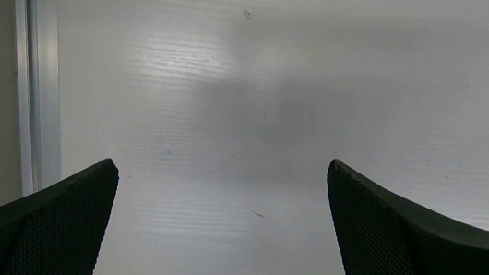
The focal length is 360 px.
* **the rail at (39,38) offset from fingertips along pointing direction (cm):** 16
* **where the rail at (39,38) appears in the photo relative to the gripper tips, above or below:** above
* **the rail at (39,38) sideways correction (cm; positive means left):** +16
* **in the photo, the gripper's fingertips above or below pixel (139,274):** above
